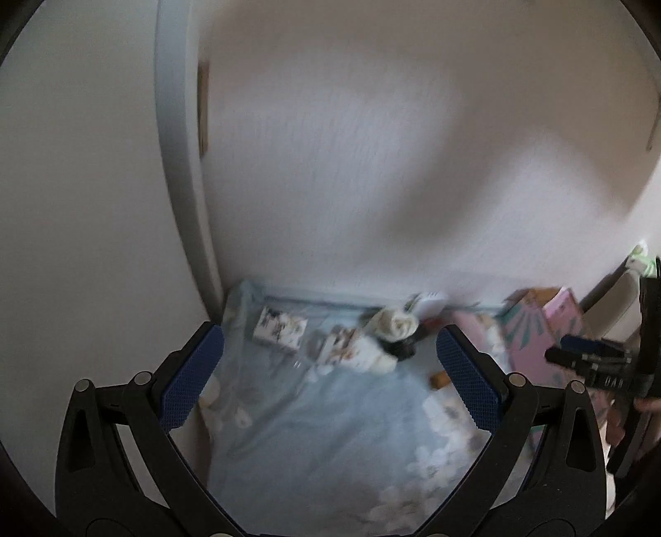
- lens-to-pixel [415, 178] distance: 22.2 cm
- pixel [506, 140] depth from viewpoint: 17.6 cm
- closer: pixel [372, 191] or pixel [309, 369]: pixel [372, 191]
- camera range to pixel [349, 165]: 21.7 cm
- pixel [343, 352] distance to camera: 35.8 cm
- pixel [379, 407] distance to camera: 33.7 cm
